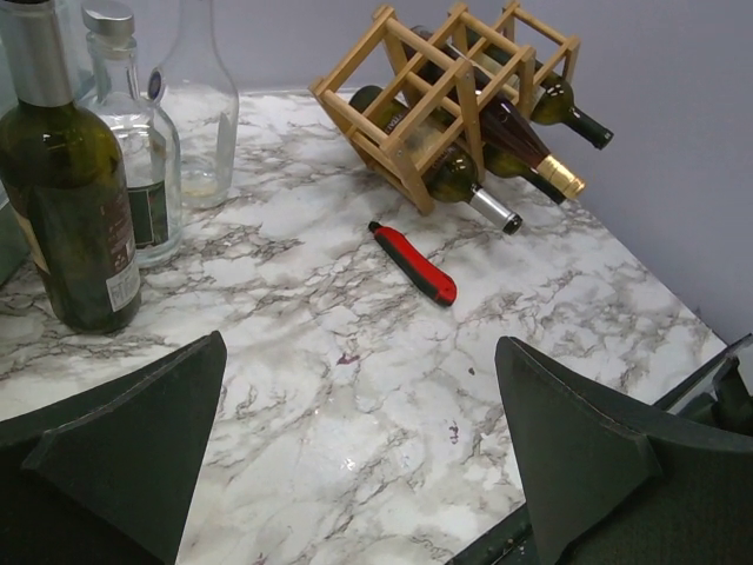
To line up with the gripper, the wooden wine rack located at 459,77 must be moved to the left in this image.
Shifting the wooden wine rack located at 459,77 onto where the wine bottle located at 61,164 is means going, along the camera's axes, 28.3 centimeters to the left, 13.5 centimeters down and 17.5 centimeters back.
